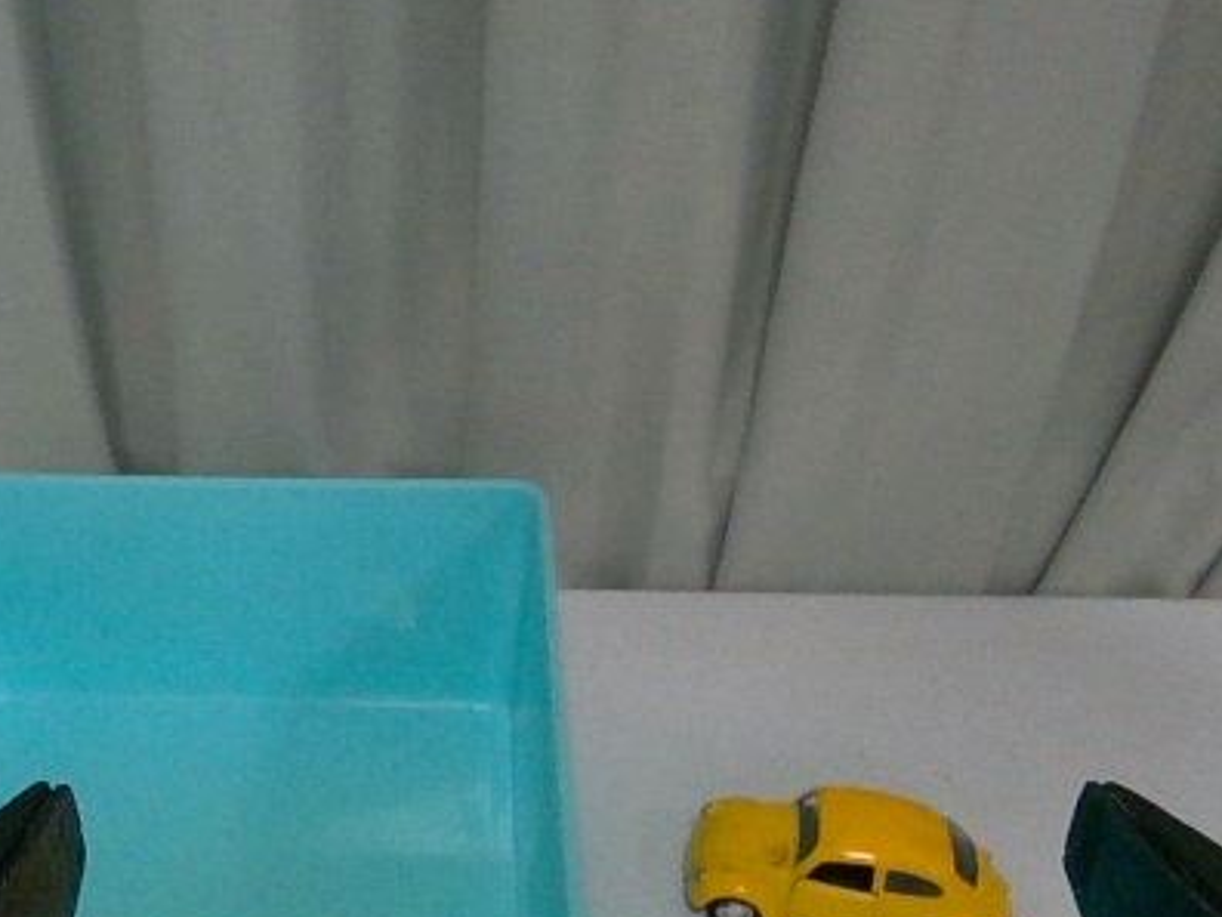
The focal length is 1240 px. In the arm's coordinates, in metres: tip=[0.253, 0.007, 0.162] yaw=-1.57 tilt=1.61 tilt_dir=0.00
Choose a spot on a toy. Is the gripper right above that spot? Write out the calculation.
Toy: at (865, 869)
Going straight down, the gripper lands: below the image
Offset right in the image ≈ 0.132 m
Offset up in the image ≈ 0.216 m
Image right, in the arm's axes = (cos(yaw), sin(yaw)) = (cos(-1.57), sin(-1.57)) = (0.001, -1.000)
Image up, in the arm's axes = (-sin(yaw), cos(yaw)) = (1.000, 0.001)
Move = offset right · image right + offset up · image up = 0.132 · (0.001, -1.000) + 0.216 · (1.000, 0.001) = (0.216, -0.132) m
Goal = tip + move = (0.253, 0.007) + (0.216, -0.132) = (0.469, -0.125) m
Distance to move = √(0.216² + (-0.132)²) = 0.253 m
Lined up (within 0.02 m)? 0.253 ≥ 0.02, so no
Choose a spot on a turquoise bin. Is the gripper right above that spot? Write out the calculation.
Turquoise bin: at (291, 683)
Going straight down, the gripper lands: below the image
Offset right in the image ≈ -0.063 m
Offset up in the image ≈ 0.337 m
Image right, in the arm's axes = (cos(yaw), sin(yaw)) = (cos(-1.57), sin(-1.57)) = (0.001, -1.000)
Image up, in the arm's axes = (-sin(yaw), cos(yaw)) = (1.000, 0.001)
Move = offset right · image right + offset up · image up = -0.063 · (0.001, -1.000) + 0.337 · (1.000, 0.001) = (0.337, 0.063) m
Goal = tip + move = (0.253, 0.007) + (0.337, 0.063) = (0.590, 0.070) m
Distance to move = √(0.337² + 0.063²) = 0.343 m
Lined up (within 0.02 m)? 0.343 ≥ 0.02, so no
